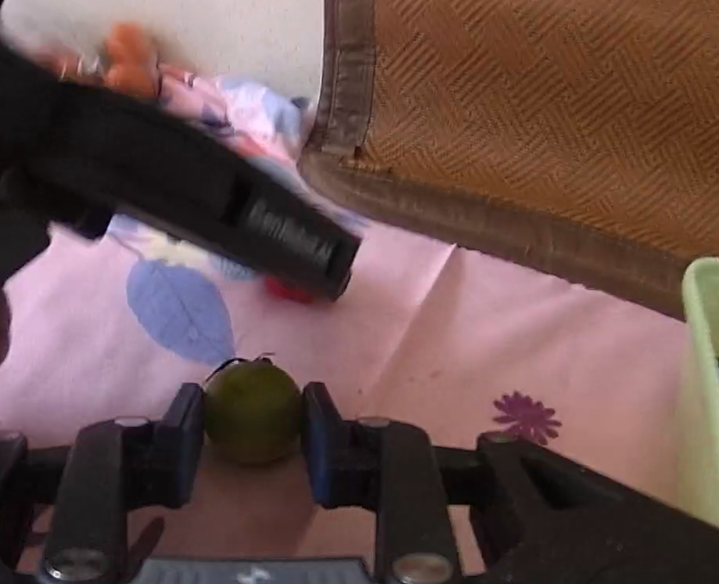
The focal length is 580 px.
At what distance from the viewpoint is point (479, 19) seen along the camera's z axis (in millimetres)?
315

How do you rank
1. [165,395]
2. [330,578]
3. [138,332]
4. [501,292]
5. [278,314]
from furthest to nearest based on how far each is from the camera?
[501,292] > [278,314] > [138,332] > [165,395] > [330,578]

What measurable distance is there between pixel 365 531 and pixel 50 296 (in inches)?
5.72

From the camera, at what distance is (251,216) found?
119mm

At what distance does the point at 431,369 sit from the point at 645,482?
0.087 meters

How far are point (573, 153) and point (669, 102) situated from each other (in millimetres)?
69

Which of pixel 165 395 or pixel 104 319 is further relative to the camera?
pixel 104 319

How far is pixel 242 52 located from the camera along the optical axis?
1.295 ft

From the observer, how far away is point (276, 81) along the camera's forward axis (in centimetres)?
39.9

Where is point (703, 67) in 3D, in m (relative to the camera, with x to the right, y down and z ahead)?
(0.204, -0.120, 0.275)

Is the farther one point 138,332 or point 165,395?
point 138,332

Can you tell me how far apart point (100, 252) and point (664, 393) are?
0.243 m

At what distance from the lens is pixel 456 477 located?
93 mm

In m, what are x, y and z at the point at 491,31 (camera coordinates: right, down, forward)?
(0.083, -0.150, 0.316)

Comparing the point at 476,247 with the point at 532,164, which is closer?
the point at 476,247

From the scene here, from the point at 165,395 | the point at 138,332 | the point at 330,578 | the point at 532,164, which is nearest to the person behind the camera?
the point at 330,578

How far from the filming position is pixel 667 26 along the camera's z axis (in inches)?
10.75

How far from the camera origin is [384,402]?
185 millimetres

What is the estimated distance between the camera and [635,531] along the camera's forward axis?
0.065 m

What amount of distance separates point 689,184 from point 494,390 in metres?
0.214

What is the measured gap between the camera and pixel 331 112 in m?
0.376

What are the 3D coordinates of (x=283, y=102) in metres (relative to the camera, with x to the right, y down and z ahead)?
(-0.047, -0.124, 0.366)

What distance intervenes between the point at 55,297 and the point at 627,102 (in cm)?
31.5
